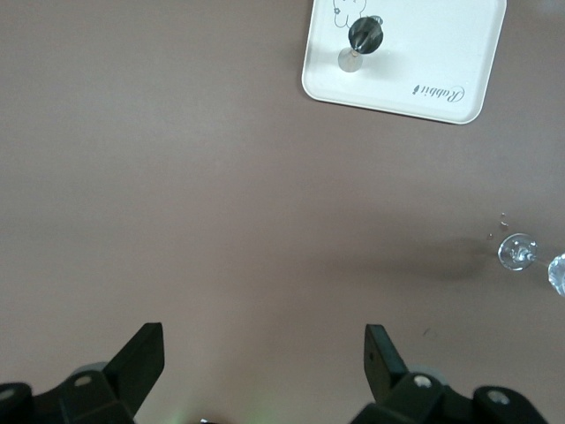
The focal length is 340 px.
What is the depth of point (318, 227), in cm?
61.3
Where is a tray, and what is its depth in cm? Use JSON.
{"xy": [424, 62], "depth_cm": 56.7}
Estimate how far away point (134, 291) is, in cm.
62.9
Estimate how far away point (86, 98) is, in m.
0.57
